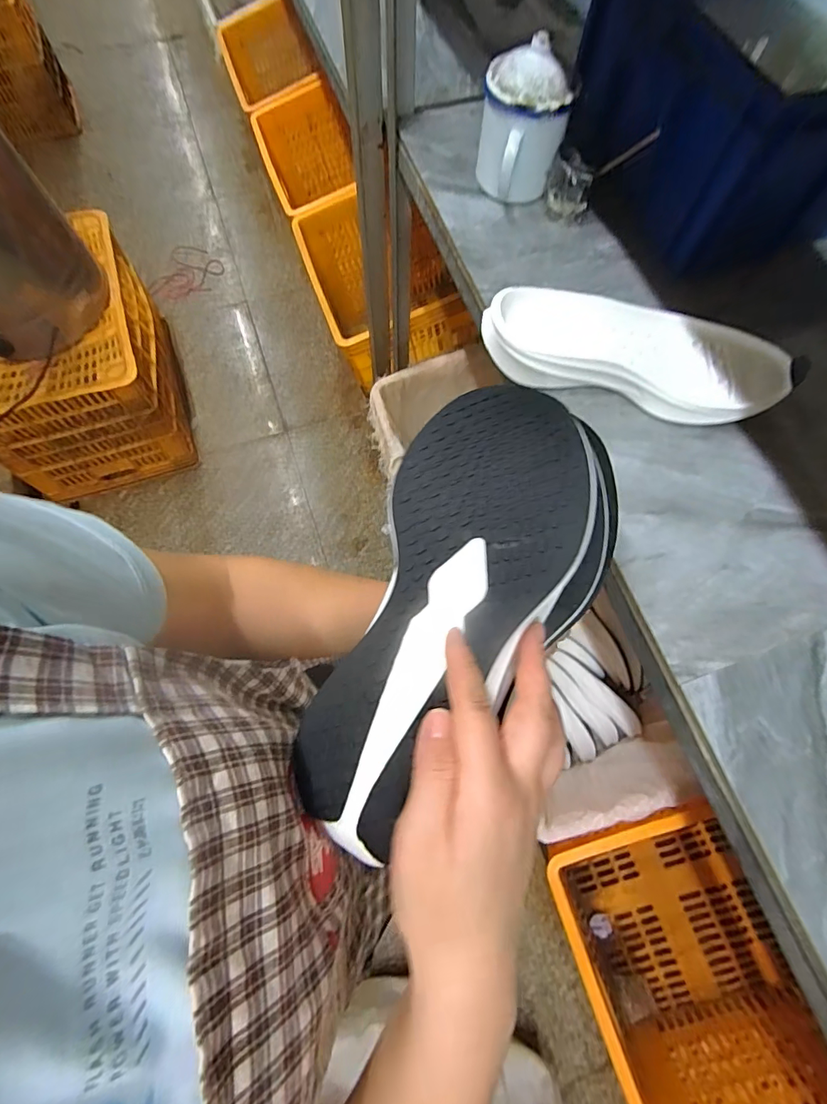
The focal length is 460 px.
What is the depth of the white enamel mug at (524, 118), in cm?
53.4
